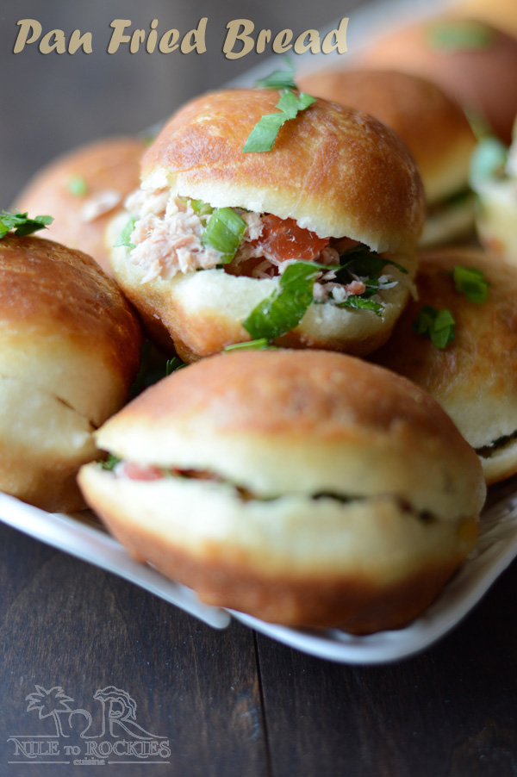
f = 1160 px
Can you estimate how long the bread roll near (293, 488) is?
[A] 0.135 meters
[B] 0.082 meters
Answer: [B] 0.082 meters
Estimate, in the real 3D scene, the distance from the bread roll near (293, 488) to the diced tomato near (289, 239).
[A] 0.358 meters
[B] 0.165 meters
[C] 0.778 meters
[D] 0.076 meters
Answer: [D] 0.076 meters
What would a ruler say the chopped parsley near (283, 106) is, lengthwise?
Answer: 0.023 meters
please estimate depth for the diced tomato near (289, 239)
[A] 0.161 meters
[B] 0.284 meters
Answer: [B] 0.284 meters
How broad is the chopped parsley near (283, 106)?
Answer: 0.013 meters
